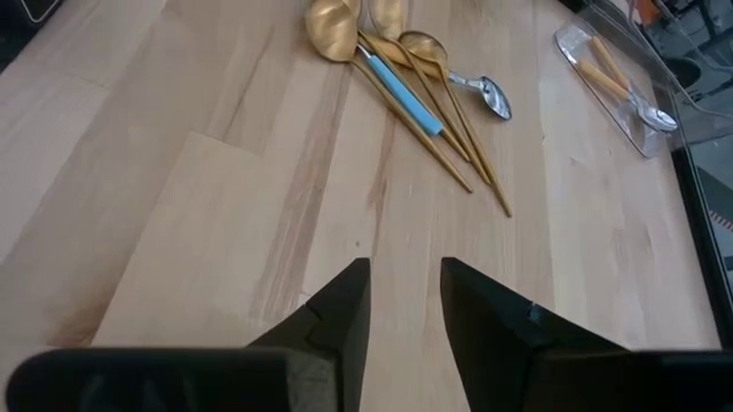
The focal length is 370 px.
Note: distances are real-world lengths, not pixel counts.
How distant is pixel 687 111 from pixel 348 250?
58.9cm

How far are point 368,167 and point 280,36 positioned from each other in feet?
0.407

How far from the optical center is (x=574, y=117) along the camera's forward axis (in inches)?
18.51

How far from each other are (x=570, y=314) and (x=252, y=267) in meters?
0.286

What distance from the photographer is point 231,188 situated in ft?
0.747

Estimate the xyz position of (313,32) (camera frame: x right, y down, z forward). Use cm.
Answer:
(-4.5, -13.7, 28.8)

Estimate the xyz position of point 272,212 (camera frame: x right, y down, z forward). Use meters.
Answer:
(-0.063, 0.003, 0.234)

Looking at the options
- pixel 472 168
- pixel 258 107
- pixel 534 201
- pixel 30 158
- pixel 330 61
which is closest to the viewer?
pixel 30 158

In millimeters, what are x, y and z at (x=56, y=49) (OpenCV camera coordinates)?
(-177, -89, 206)

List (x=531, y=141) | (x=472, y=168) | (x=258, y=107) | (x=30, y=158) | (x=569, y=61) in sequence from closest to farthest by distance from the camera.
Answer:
(x=30, y=158)
(x=258, y=107)
(x=472, y=168)
(x=531, y=141)
(x=569, y=61)

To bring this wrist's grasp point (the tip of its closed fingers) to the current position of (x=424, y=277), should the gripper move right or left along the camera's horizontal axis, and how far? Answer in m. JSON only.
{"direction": "right", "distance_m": 0.029}

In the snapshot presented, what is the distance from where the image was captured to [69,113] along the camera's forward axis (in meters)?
0.199

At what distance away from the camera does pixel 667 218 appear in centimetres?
49.7

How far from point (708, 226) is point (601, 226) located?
23.2 centimetres

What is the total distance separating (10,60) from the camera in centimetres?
19.4

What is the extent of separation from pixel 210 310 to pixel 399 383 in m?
0.124

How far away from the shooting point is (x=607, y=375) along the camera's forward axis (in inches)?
1.65

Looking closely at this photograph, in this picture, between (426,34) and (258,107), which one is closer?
(258,107)

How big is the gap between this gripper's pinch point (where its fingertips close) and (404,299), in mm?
157

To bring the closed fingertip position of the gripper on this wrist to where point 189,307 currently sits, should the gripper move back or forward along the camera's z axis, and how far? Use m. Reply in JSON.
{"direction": "forward", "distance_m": 0.085}

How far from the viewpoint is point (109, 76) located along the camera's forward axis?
21.5 centimetres

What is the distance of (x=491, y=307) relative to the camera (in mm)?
73

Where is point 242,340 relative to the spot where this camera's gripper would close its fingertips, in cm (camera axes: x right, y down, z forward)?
(-8.1, 5.4, 9.2)

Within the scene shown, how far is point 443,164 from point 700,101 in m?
0.496

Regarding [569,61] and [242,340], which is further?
[569,61]

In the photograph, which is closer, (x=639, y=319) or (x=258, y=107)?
(x=258, y=107)

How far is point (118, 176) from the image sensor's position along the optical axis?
0.654 ft
